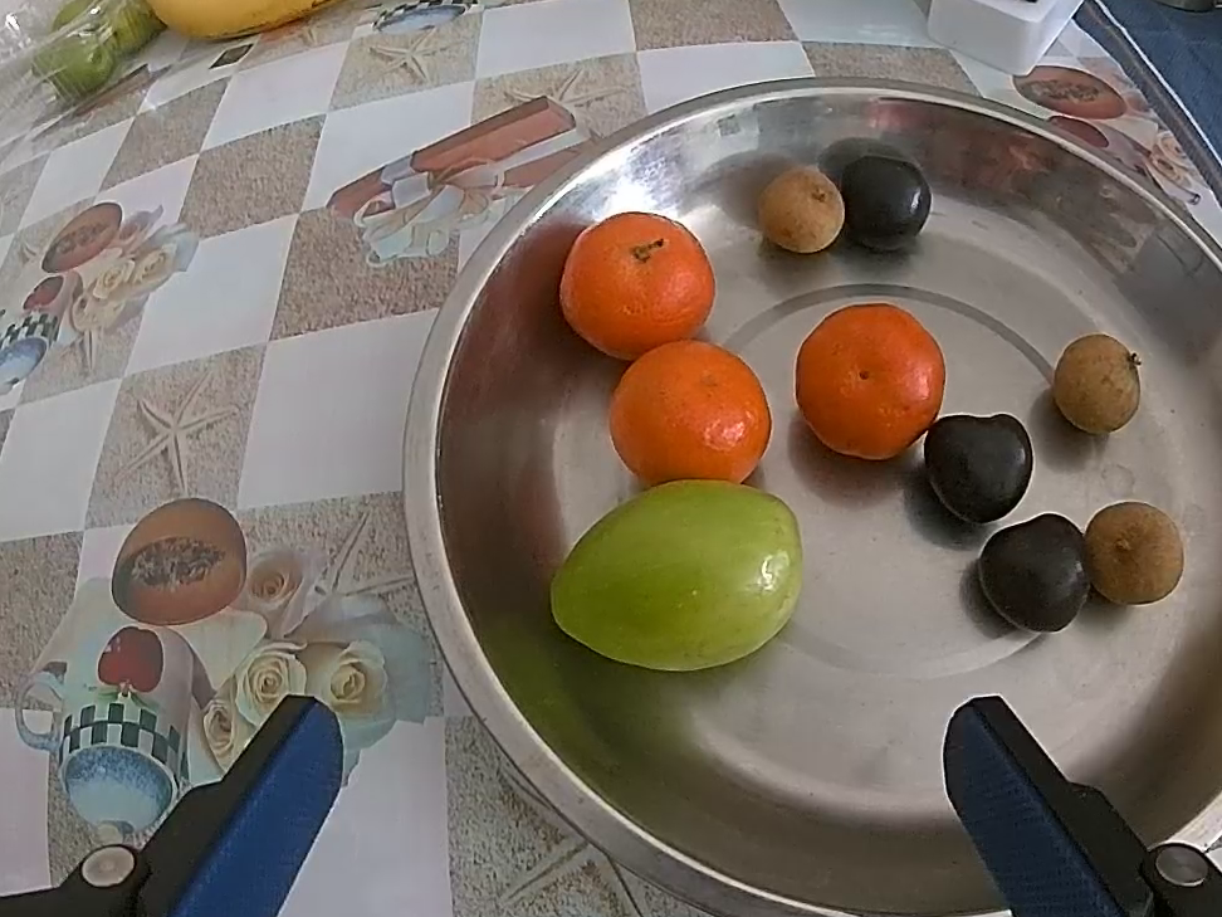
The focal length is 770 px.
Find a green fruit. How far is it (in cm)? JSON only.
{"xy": [687, 576], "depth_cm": 14.9}
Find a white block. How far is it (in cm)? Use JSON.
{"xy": [1007, 30], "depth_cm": 24.5}
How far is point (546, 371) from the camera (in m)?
0.201
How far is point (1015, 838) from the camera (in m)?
0.084
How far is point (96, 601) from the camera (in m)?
0.196
